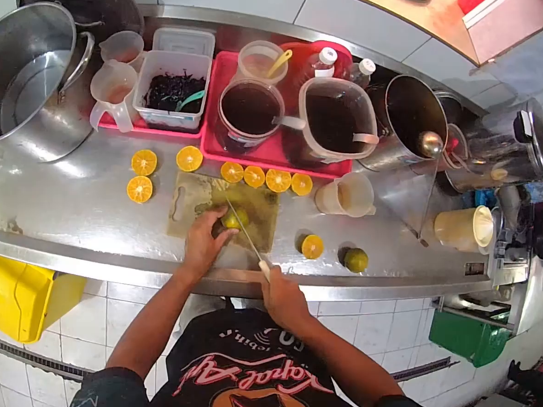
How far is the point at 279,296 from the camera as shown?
0.524 metres

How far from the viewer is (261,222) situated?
649 mm

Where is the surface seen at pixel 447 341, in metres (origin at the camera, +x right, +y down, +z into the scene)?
(1.292, 0.951, 1.546)

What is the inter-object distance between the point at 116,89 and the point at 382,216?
0.782 meters

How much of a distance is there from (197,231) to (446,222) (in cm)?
75.5

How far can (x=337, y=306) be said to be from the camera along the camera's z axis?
1.555 meters

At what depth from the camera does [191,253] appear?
53.9 centimetres

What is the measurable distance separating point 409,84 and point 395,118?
0.340ft

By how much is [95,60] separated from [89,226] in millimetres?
374

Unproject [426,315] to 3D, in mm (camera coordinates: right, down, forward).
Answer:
(1179, 810, 1751)

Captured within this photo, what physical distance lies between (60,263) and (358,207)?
70.5 centimetres

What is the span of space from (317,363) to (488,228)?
2.021ft

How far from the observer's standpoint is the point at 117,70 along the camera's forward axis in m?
0.481

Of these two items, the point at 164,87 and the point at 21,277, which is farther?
the point at 21,277

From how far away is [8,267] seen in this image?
2.156 feet

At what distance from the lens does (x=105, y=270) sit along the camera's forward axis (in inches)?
22.49

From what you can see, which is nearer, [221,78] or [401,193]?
[221,78]

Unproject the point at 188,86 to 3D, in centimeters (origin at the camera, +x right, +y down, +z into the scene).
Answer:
(-18.4, -27.3, 59.5)

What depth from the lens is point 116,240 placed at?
566 mm

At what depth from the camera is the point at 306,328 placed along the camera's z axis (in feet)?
1.561
